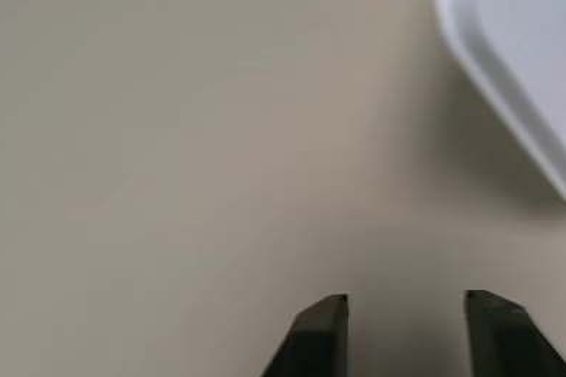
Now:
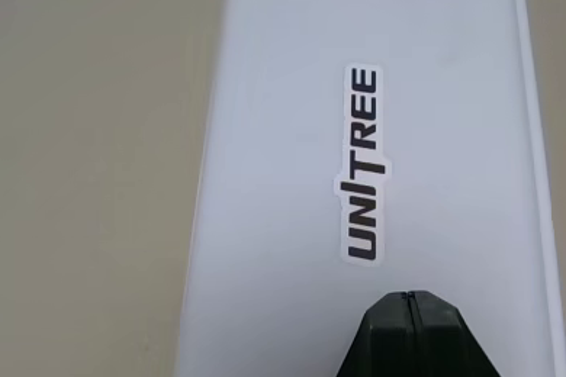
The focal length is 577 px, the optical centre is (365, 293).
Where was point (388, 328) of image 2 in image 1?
on the gripper
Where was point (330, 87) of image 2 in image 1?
out of view
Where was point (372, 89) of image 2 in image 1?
out of view
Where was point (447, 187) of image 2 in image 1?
out of view
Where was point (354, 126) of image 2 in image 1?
out of view
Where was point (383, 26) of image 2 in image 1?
out of view
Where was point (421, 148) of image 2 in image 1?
out of view
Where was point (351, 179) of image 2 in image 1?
out of view
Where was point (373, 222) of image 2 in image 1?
out of view
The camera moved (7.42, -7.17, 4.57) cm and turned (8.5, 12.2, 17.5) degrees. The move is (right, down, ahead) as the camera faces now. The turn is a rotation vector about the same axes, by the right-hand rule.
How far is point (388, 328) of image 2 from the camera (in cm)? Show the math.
In image 1: it moves with the camera, so can't triangulate
Depth by eye ≈ 9.6 cm
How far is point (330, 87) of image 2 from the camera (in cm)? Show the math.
In image 1: out of view, so can't triangulate
Depth by eye ≈ 14.6 cm
